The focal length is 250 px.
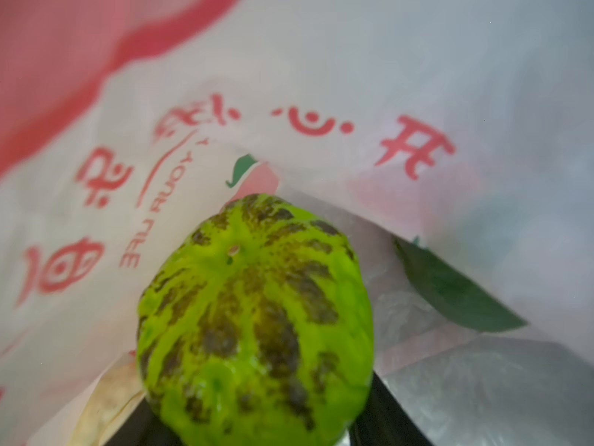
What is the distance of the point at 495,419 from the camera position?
0.126 m

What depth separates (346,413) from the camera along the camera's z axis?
62 millimetres

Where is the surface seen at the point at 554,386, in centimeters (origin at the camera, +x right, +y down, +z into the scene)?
(11.0, 6.6, 12.3)

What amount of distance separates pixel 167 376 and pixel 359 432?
1.98 inches

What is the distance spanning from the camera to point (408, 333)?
0.457ft

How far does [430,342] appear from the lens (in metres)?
0.136

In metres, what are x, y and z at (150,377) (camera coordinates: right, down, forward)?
(-0.036, 0.035, 0.058)

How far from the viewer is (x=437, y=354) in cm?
13.5

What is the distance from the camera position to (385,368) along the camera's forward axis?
139 millimetres

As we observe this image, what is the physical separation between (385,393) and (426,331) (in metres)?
0.075

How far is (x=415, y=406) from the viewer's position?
134 millimetres

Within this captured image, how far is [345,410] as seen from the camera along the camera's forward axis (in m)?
0.062

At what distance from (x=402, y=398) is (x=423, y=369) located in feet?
0.057

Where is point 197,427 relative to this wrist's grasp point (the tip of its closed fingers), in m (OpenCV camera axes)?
(-0.011, -0.005, -0.040)

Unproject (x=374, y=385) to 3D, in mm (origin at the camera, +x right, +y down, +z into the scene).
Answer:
(22, 43, 76)

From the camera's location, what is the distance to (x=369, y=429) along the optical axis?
6.6cm

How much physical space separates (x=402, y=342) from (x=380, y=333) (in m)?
0.011
